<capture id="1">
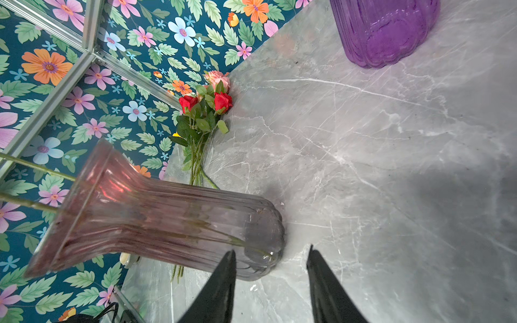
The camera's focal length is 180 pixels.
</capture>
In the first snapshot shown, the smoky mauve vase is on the left.
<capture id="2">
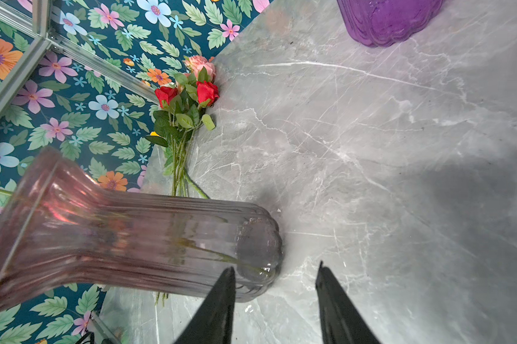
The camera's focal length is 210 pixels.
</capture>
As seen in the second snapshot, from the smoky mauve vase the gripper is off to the right.
